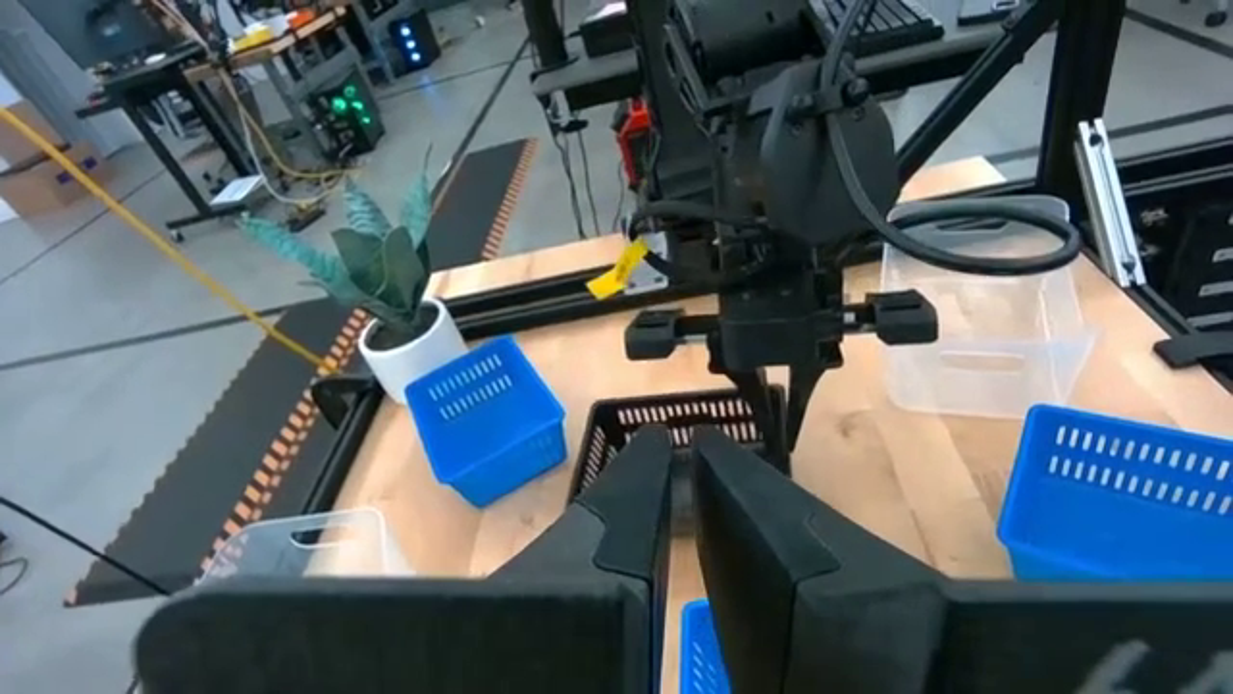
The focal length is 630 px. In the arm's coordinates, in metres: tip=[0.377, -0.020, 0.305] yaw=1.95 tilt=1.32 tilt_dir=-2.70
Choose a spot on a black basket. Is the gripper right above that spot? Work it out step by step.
Black basket: at (682, 411)
Going straight down, the gripper lands: below the image
Error right in the image ≈ -0.025 m
Error up in the image ≈ 0.305 m
Image right, in the arm's axes = (cos(yaw), sin(yaw)) = (cos(1.95), sin(1.95)) = (-0.370, 0.929)
Image up, in the arm's axes = (-sin(yaw), cos(yaw)) = (-0.929, -0.370)
Move = error right × image right + error up × image up = -0.025 × (-0.370, 0.929) + 0.305 × (-0.929, -0.370) = (-0.274, -0.136) m
Target = tip + move = (0.377, -0.020) + (-0.274, -0.136) = (0.103, -0.156) m
Distance to move = √((-0.274)² + (-0.136)²) = 0.306 m
Lined up (within 0.02 m)? 0.306 ≥ 0.02, so no
